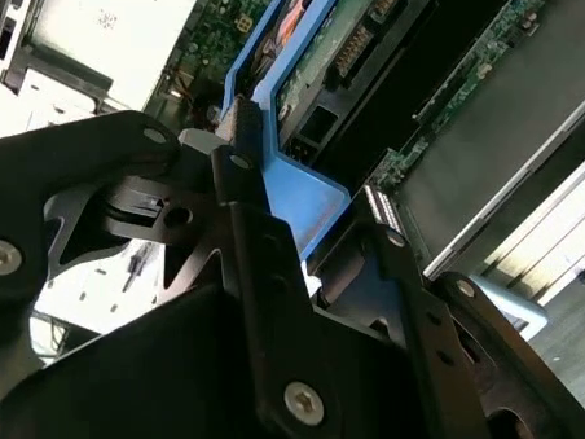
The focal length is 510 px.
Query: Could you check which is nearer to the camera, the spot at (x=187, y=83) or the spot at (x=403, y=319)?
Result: the spot at (x=403, y=319)
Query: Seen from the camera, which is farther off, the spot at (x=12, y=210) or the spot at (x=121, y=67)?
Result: the spot at (x=121, y=67)
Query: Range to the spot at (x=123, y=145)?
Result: 100 mm
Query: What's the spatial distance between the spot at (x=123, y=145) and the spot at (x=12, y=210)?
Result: 30 mm
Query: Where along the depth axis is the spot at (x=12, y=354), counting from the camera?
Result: 69 mm
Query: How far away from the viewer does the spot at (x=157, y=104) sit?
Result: 385 mm
